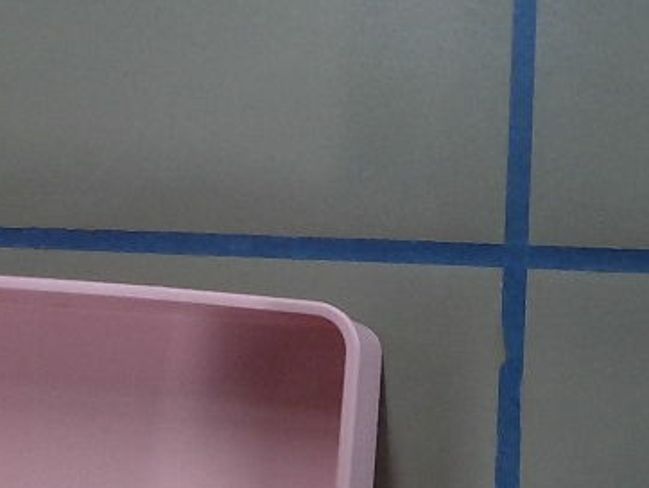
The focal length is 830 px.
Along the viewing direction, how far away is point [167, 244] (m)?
Roughly 0.385 m.

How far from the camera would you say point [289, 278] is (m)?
Somewhere near 0.371 m.

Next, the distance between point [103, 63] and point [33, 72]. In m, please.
That's roughly 0.034 m.

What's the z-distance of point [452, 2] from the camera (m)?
0.364 m from the camera.

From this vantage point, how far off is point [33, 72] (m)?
0.406 m from the camera.

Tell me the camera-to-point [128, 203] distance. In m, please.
Depth: 0.391 m.

